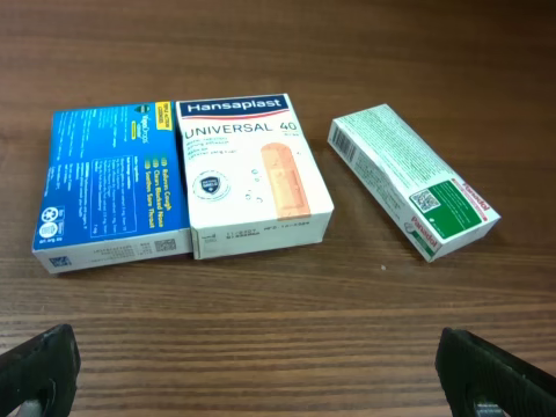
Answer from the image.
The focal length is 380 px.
1. I'd like the distance from the camera to the point at (181, 225). In mm, please.
203
2. Work out how far the point at (411, 346) is from the camera's viewpoint. In mm, please.
212
3. Let me know the depth of the point at (450, 219). In mm, please.
231
4. what depth is the point at (269, 228) at
In mm, please.
211
5. Not the pixel distance, the real one: how far is the point at (516, 134) from the point at (373, 308)? In mm, please.
228
